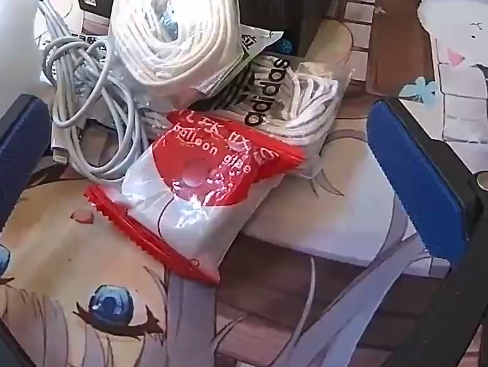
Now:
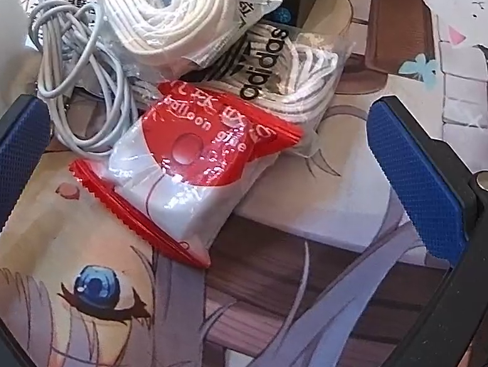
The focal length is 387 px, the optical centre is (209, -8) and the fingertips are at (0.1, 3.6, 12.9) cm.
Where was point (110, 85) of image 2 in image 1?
[122, 117]
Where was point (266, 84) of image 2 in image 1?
[269, 111]
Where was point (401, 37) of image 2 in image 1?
[401, 61]
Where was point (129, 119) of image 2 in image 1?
[140, 147]
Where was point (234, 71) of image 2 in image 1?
[239, 100]
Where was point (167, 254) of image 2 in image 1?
[178, 272]
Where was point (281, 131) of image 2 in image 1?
[284, 154]
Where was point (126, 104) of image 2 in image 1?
[137, 134]
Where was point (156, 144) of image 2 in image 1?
[166, 169]
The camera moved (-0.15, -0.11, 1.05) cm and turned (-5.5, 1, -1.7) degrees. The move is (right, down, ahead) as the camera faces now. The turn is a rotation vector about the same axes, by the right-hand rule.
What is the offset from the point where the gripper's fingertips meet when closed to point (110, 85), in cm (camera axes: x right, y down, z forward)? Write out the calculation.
Same point in image 1: (122, 117)
Lens distortion: too large to triangulate
Depth ≈ 15.6 cm
Right of the camera ≈ -4.2 cm
Down from the camera ≈ 3.9 cm
Offset = (right, down, depth) - fingertips = (-4.2, 3.9, 15.6) - (0.1, 3.6, 12.9) = (-4.3, 0.3, 2.7) cm
If I closed now, would that point be between the fingertips? no
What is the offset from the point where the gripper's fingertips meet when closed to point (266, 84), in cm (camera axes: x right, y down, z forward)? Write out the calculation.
Same point in image 1: (269, 111)
Lens distortion: too large to triangulate
Depth ≈ 15.6 cm
Right of the camera = (x - centre x) * depth / focal length = (266 - 209) * 15.6 / 387 = 2.3 cm
Down from the camera = (y - centre y) * depth / focal length = (84 - (-8)) * 15.6 / 387 = 3.7 cm
Offset = (right, down, depth) - fingertips = (2.3, 3.7, 15.6) - (0.1, 3.6, 12.9) = (2.2, 0.1, 2.7) cm
If I closed now, would that point be between the fingertips? no
